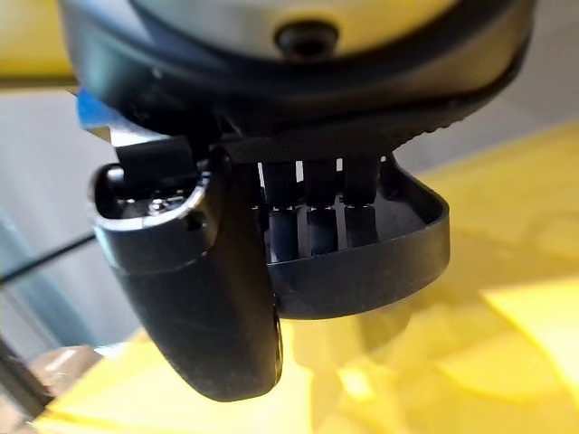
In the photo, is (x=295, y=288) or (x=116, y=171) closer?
(x=116, y=171)

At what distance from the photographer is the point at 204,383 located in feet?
0.23

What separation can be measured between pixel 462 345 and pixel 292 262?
6.15 inches

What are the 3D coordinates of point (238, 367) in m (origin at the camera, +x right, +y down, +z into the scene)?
(-0.013, 0.036, 0.069)

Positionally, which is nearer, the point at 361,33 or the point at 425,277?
the point at 361,33

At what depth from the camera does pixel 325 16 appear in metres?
0.04

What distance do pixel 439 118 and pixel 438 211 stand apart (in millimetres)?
64

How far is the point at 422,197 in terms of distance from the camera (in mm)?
123

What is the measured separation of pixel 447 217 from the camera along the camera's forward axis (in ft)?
0.32

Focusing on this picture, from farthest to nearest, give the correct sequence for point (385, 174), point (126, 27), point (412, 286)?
point (385, 174) > point (412, 286) > point (126, 27)

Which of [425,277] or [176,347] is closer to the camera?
[176,347]

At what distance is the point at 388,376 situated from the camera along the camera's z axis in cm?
17.5

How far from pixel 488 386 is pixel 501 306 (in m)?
0.06

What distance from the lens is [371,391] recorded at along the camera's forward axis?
0.17 m

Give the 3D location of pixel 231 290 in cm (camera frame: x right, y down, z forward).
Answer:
(-1.3, 1.4, 6.1)

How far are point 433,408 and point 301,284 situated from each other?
129mm

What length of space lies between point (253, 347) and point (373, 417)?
133mm

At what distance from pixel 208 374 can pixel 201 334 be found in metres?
0.01

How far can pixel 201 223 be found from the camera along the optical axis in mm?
53

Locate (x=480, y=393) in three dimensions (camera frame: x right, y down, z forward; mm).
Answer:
(102, 89, 145)

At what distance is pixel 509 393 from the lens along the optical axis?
0.455 ft

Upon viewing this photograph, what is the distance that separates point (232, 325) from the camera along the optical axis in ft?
0.21

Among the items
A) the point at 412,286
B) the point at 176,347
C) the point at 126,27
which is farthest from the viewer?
the point at 412,286
